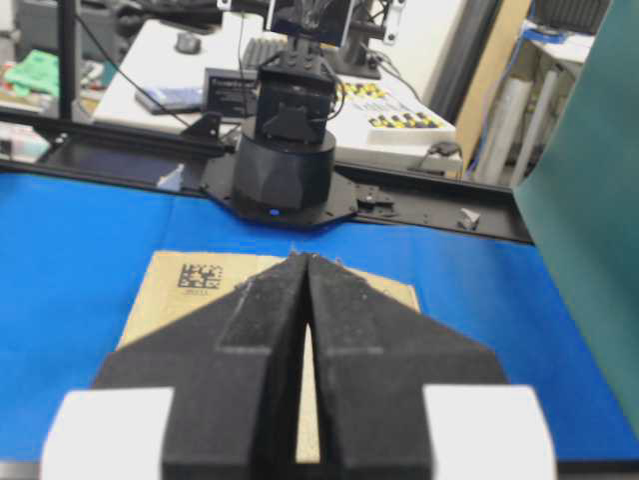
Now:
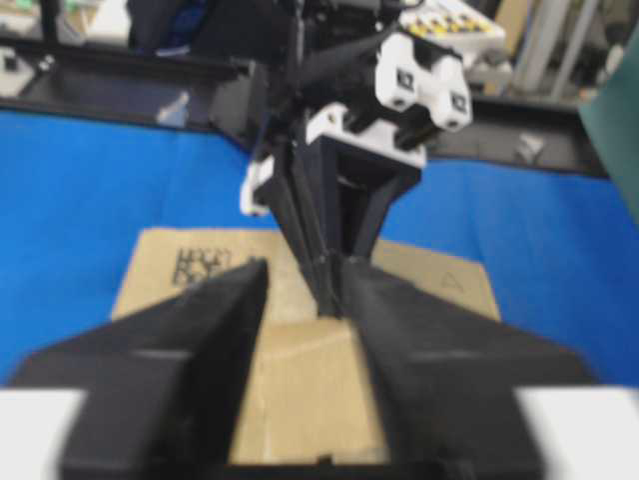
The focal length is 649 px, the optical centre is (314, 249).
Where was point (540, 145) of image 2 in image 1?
[477, 216]
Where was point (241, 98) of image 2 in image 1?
[227, 170]
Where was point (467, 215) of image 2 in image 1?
[414, 268]
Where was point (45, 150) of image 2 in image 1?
[61, 205]
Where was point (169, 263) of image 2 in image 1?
[175, 273]
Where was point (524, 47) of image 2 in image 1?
[483, 147]
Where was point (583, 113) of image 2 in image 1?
[516, 192]
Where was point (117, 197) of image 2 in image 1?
[122, 243]
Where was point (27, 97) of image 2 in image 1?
[45, 164]
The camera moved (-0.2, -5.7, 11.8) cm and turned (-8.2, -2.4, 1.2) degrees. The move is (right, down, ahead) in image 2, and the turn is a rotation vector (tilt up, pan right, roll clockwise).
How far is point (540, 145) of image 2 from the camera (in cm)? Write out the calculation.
In image 1: (477, 216)
Lens distortion: small
Corrected for the turn = (477, 216) rotated by (8.2, 2.4, -1.2) degrees = (508, 117)
Shift in x = 508 - 540 = -32 px
Pixels from centre = 508 - 314 = 194 px
Depth = (focal length × move right - pixels from centre × move ahead) / shift = (649 × (-0.2) - 194 × 11.8) / (-32) = (-129.8 - 2289.2) / (-32) = -2419 / (-32) = 75.6 cm
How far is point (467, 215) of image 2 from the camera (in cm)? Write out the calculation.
In image 1: (414, 268)
Lens distortion: small
Corrected for the turn = (414, 268) rotated by (8.2, 2.4, -1.2) degrees = (442, 172)
Shift in y = 172 - 215 = -43 px
Pixels from centre = 172 - 249 = -77 px
Depth = (focal length × move down - pixels from centre × move ahead) / shift = (649 × (-5.7) - (-77) × 11.8) / (-43) = (-3699.3 - (-908.6)) / (-43) = -2790.7 / (-43) = 64.9 cm
